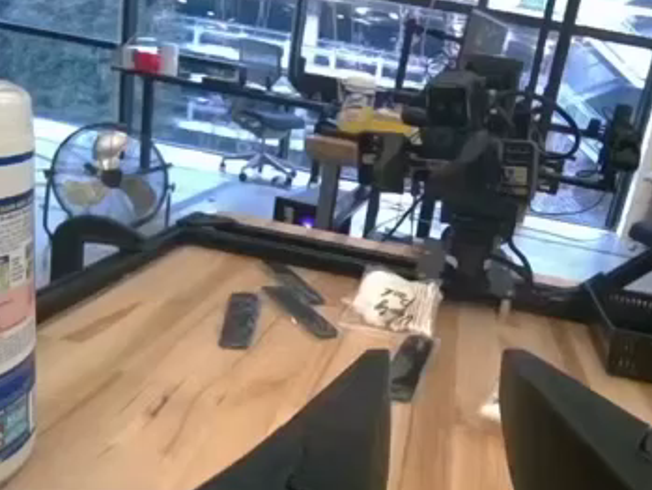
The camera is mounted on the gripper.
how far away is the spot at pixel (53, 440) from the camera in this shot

Roughly 0.39 m

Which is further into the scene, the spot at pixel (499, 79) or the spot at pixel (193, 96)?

The spot at pixel (193, 96)

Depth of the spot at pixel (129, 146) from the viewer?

Roughly 3.50 m

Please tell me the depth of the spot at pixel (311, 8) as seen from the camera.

Roughly 4.45 m

